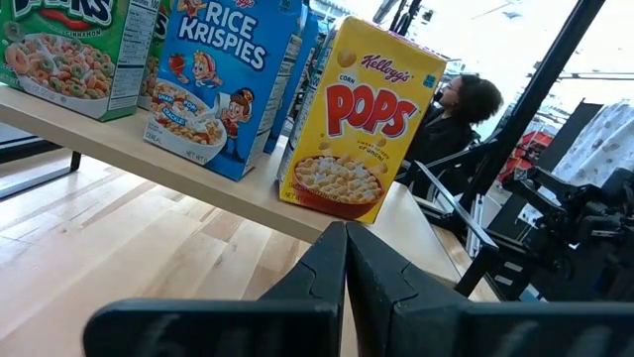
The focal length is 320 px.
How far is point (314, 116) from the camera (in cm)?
20.4
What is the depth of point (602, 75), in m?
3.906
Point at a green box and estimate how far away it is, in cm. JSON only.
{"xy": [75, 43], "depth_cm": 20.6}
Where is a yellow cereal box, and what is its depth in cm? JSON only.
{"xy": [377, 74], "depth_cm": 20.2}
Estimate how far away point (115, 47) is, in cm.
20.8
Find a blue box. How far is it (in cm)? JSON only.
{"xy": [234, 38], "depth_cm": 19.5}
